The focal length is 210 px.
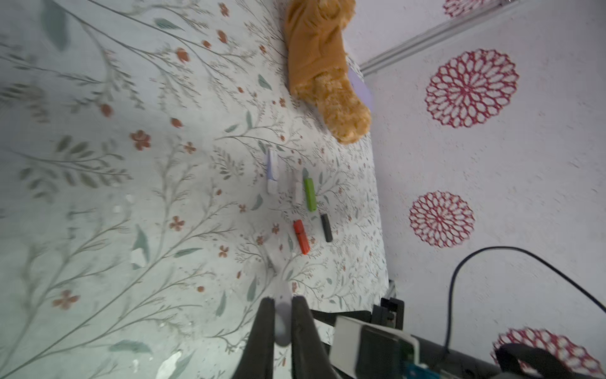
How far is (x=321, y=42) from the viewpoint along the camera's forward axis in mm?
328

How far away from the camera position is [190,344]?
20.7cm

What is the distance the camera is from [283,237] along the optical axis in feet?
1.100

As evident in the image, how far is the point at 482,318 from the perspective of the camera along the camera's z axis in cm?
65.7

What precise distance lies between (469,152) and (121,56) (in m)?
0.846

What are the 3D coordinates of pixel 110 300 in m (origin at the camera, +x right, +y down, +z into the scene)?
(-0.138, 0.082, 0.164)

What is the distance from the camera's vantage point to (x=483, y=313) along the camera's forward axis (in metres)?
0.656

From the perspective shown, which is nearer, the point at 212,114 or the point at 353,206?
the point at 212,114

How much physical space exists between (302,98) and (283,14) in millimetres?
162

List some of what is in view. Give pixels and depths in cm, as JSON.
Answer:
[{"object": "cover", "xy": [282, 325], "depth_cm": 7.4}]

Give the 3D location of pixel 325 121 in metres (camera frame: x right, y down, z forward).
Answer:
(0.063, -0.105, 0.359)

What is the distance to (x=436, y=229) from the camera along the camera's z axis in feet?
2.350

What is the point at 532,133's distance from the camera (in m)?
0.571

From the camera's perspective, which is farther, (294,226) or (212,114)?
(294,226)

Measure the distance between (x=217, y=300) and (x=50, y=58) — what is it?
24.3 cm

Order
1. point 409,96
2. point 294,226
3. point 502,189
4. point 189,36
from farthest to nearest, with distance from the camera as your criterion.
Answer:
point 409,96 → point 502,189 → point 294,226 → point 189,36

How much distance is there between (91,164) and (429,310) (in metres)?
0.967

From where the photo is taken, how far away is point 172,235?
0.207 m
